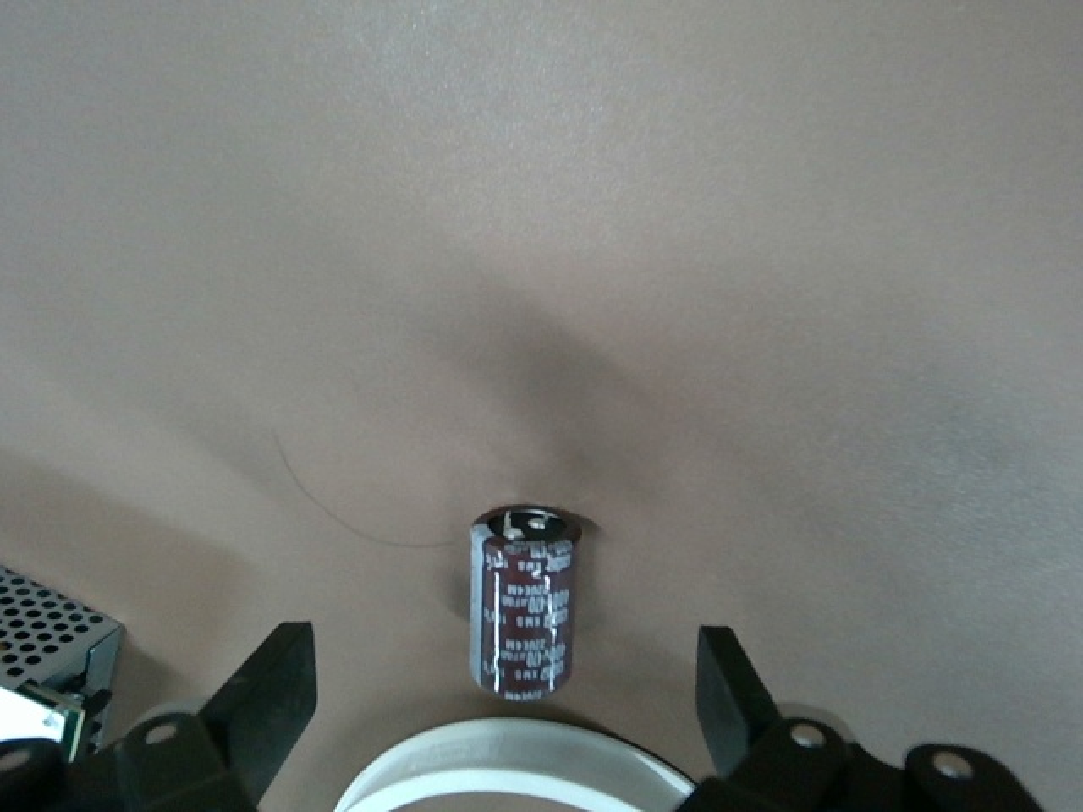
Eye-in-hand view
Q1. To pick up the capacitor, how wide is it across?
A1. ~28 mm

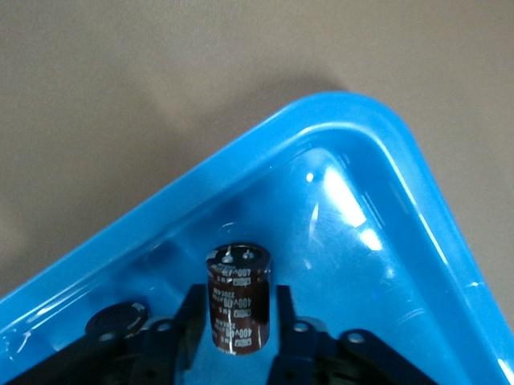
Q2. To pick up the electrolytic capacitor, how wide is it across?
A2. ~28 mm

